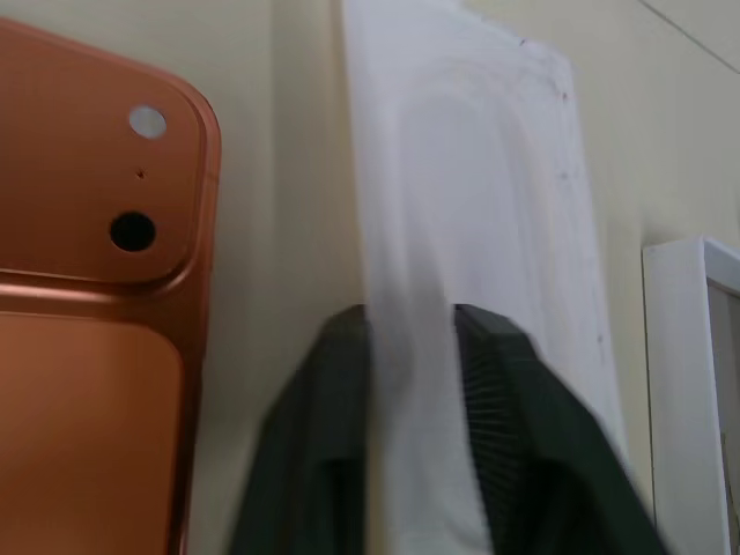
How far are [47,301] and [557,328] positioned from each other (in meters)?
0.126

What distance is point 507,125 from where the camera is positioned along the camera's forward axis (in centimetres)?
13.9

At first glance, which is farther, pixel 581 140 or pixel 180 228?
pixel 581 140

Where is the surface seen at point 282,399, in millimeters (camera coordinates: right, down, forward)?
(-14, 19, 70)

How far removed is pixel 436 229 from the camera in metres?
0.115

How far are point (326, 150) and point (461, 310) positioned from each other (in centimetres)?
5.2

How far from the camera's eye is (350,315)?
0.098m

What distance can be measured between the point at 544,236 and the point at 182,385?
11.0 cm

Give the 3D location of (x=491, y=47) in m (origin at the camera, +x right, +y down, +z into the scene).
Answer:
(0.038, -0.072, 0.141)

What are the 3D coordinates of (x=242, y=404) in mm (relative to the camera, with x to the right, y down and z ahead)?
(-25, 24, 89)

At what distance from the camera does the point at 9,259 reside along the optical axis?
69 mm

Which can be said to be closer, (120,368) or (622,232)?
(120,368)

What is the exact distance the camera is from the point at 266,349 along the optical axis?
3.70 inches

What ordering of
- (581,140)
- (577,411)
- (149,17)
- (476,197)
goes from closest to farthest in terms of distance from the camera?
(577,411) < (149,17) < (476,197) < (581,140)

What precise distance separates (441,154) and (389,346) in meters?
0.055

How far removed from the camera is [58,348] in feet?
0.230

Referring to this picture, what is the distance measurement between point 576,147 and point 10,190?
157mm

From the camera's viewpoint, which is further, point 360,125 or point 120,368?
point 360,125

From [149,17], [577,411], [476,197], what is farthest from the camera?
[476,197]

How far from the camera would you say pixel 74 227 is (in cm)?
7.4

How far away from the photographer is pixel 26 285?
0.231ft

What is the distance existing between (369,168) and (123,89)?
55mm

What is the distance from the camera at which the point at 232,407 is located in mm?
88
